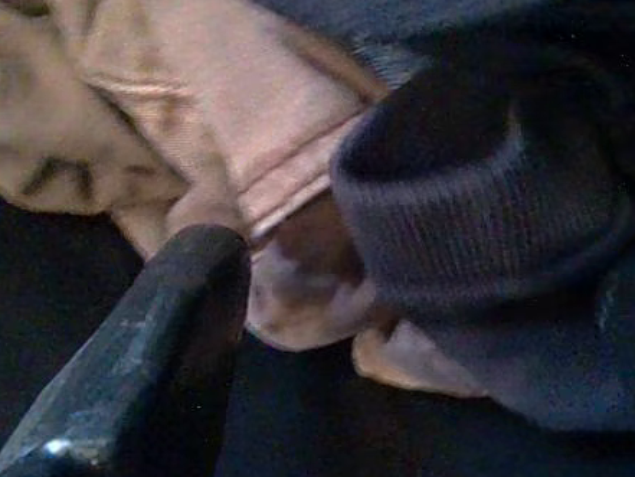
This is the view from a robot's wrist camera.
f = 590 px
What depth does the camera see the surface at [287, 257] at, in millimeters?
Seen from the camera, the surface at [287, 257] lies at a depth of 117 millimeters.
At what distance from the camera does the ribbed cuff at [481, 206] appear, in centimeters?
The camera is separated from the ribbed cuff at [481, 206] by 8.1 centimeters.
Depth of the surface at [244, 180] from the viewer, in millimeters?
The surface at [244, 180] lies at roughly 114 millimeters from the camera.
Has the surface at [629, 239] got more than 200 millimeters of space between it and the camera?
no
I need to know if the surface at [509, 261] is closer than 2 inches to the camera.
no
